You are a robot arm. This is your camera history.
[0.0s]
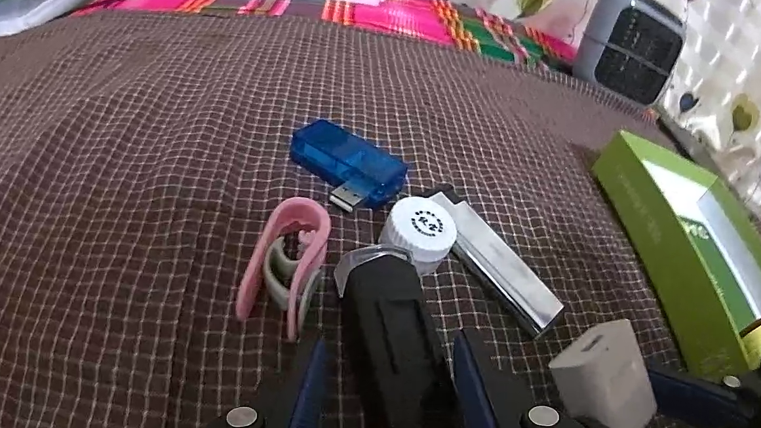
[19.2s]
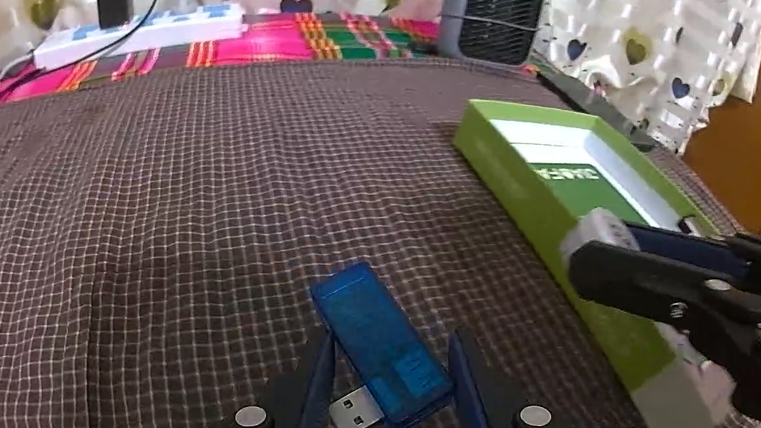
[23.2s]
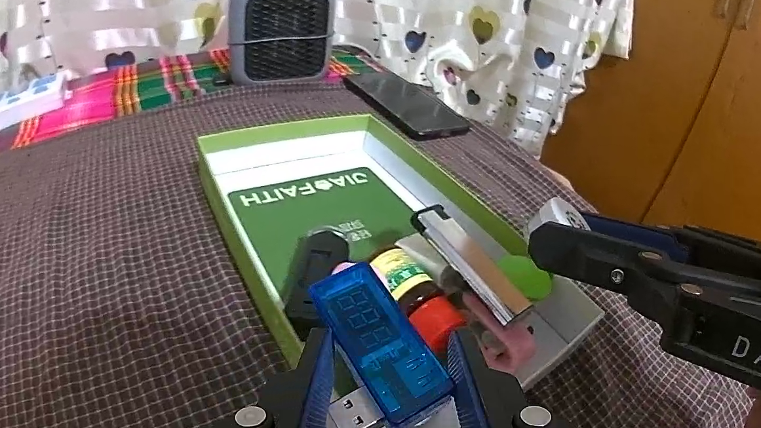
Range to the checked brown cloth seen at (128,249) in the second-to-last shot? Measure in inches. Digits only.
6.6

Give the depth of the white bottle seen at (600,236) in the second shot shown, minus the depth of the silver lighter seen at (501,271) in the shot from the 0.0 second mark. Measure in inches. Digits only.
-1.6

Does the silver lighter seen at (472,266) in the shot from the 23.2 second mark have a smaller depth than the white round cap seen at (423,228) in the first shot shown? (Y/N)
N

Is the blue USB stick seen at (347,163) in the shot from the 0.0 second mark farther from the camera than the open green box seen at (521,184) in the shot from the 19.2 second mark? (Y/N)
N

